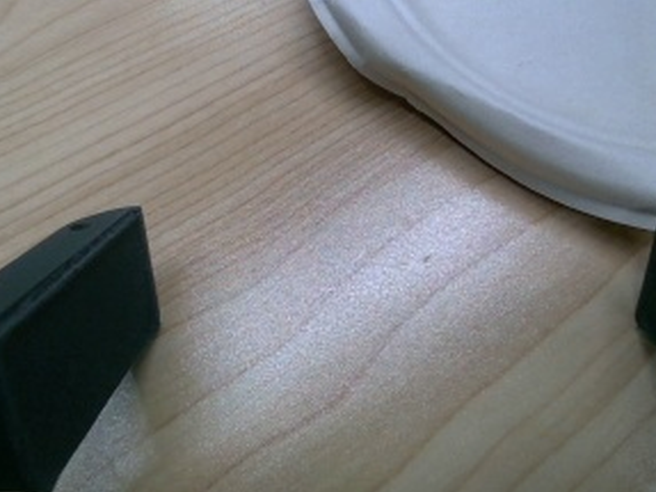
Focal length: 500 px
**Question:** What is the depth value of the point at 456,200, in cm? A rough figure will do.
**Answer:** 11 cm

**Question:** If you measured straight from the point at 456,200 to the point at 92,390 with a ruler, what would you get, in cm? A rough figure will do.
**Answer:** 8 cm

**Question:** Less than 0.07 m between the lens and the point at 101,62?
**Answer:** nope

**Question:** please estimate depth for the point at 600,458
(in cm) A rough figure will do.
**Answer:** 9 cm

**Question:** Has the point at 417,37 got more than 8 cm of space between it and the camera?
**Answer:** yep

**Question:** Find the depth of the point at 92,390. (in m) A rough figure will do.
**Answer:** 0.07 m

